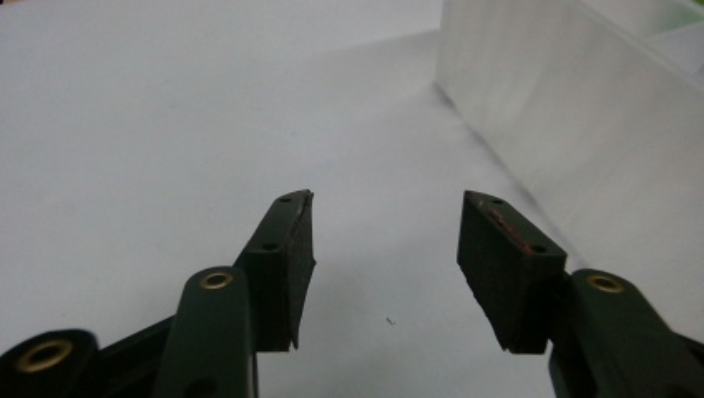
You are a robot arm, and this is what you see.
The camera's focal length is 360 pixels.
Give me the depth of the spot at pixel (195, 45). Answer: ~10.2 in
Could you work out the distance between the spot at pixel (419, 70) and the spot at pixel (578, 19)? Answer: ~5.1 in
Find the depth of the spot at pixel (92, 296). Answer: ~6.1 in
